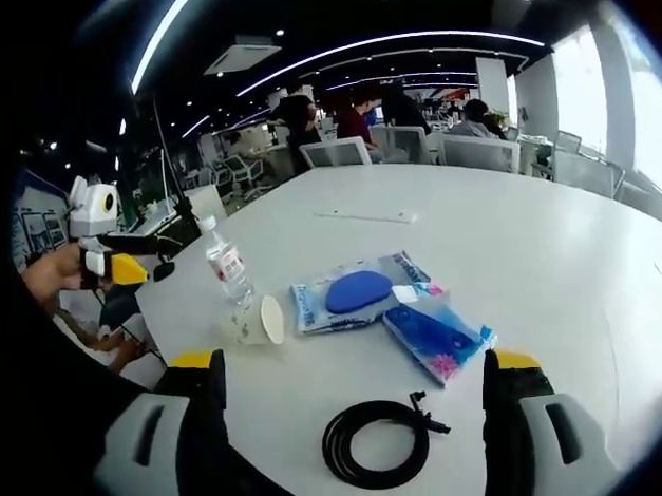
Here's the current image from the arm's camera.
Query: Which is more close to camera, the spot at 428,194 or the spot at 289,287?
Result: The spot at 289,287
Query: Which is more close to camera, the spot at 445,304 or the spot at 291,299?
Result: The spot at 445,304
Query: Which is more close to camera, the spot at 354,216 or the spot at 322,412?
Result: The spot at 322,412
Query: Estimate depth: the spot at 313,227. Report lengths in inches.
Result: Around 25.5 inches
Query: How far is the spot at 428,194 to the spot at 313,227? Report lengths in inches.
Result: Around 15.9 inches
